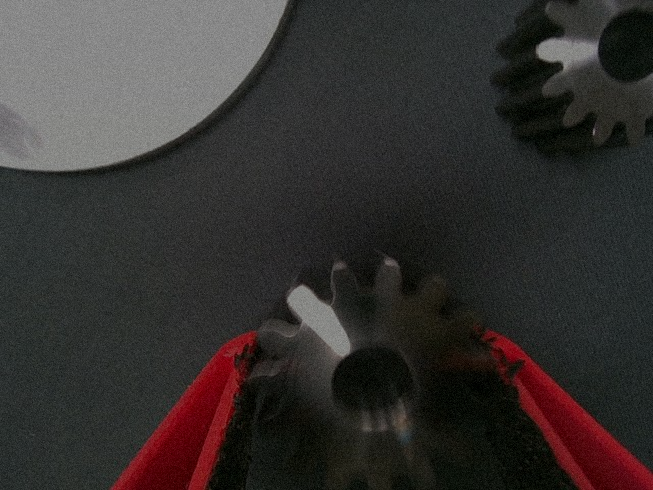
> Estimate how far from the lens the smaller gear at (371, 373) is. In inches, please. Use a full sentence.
The distance from the camera to the smaller gear at (371, 373) is 3.1 inches.
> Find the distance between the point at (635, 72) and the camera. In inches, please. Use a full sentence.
From the viewpoint of this photo, the point at (635, 72) is 3.3 inches away.
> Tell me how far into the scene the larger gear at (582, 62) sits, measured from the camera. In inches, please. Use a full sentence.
The range from the camera to the larger gear at (582, 62) is 3.2 inches.
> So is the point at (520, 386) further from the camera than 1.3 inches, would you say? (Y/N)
Y.
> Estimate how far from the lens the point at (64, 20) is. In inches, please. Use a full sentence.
From the lens, the point at (64, 20) is about 3.6 inches away.
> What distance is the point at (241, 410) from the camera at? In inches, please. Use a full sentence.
Looking through the camera, the point at (241, 410) is about 2.8 inches away.
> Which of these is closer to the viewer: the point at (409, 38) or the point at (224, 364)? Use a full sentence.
Between the point at (224, 364) and the point at (409, 38), the nearer to the camera turns out to be the point at (224, 364).
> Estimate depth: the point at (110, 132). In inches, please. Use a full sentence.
The range from the camera to the point at (110, 132) is 3.8 inches.
